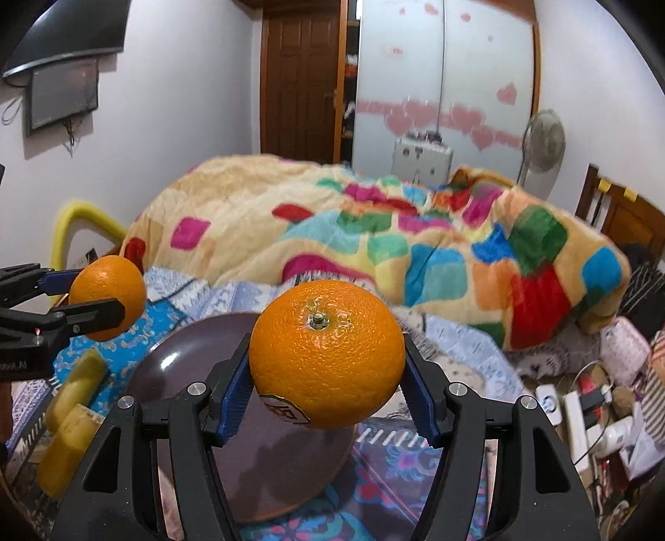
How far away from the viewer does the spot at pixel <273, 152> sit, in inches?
about 96.7 in
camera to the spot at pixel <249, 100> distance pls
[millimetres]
about 2127 mm
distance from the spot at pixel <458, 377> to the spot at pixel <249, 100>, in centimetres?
about 285.2 cm
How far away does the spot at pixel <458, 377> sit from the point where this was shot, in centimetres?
about 20.9 cm
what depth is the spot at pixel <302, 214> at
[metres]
about 0.564 m
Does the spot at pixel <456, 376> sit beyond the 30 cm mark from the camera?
nope
